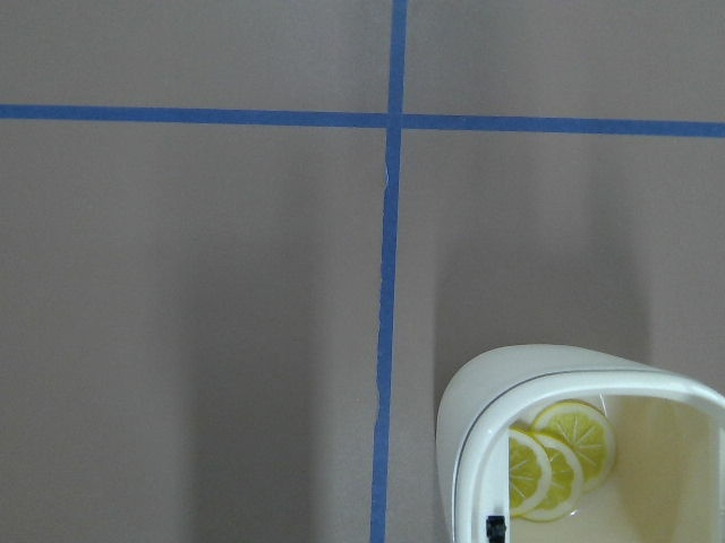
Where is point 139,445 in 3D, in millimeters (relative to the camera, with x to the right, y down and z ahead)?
(-156, 122, 364)

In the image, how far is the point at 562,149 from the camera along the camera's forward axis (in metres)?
0.356

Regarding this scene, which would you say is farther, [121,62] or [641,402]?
[121,62]

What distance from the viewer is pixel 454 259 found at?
1.173 feet

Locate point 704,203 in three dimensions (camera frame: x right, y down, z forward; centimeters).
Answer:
(22.9, -4.5, 35.3)

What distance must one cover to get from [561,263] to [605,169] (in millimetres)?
70

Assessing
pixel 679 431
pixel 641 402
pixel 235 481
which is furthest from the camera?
pixel 235 481

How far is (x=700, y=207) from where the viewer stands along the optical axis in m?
0.353

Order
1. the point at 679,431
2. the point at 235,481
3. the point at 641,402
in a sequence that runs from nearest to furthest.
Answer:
the point at 679,431, the point at 641,402, the point at 235,481

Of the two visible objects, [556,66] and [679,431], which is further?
[556,66]

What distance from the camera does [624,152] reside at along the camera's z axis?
0.355m

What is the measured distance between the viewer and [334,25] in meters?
0.362

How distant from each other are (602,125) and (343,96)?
17.7 cm

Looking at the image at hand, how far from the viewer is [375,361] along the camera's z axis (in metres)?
0.359

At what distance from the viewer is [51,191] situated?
0.368 meters

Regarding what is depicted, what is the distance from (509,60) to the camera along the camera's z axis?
35.8 cm

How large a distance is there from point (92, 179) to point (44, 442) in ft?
0.618

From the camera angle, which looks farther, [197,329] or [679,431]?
[197,329]

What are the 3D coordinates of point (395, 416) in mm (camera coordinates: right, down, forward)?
(22, 101, 358)

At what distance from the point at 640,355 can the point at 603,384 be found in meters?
0.162

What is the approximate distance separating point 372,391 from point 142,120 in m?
0.248

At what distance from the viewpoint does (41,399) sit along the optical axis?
0.367 m

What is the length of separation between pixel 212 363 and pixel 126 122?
17.9 cm
